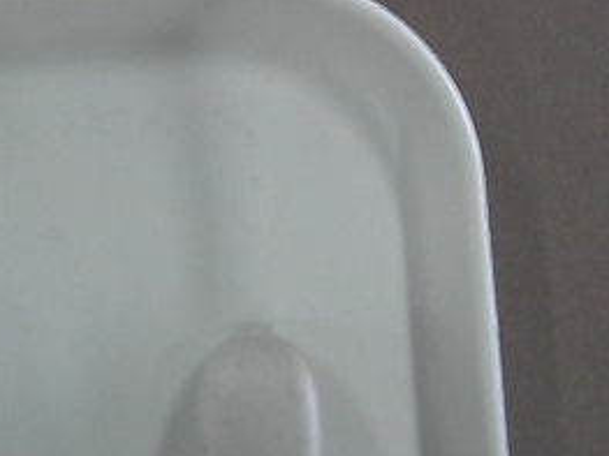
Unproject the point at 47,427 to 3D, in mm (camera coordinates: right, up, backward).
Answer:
(-38, -30, -162)

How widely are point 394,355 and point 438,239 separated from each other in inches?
0.76

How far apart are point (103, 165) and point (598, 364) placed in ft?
0.279

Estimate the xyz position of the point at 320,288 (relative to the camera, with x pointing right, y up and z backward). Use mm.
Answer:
(2, -9, -170)

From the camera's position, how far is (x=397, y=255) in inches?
6.76

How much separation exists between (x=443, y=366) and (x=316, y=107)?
1.74 inches

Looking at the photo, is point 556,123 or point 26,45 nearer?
point 26,45

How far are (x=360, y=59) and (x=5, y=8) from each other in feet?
0.177

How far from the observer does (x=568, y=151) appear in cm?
18.0

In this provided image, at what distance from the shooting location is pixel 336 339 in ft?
0.559

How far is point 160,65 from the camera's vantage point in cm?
16.5

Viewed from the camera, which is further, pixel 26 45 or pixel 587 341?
pixel 587 341

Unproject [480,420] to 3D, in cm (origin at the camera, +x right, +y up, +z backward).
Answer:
(2.6, -2.8, -16.8)

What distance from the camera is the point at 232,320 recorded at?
6.59 inches

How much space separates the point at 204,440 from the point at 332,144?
49 mm

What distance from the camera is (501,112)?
178 mm

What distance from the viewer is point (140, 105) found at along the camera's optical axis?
0.539 feet

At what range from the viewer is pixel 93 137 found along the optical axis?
0.163m

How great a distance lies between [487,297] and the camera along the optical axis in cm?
16.6

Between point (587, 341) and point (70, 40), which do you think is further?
point (587, 341)
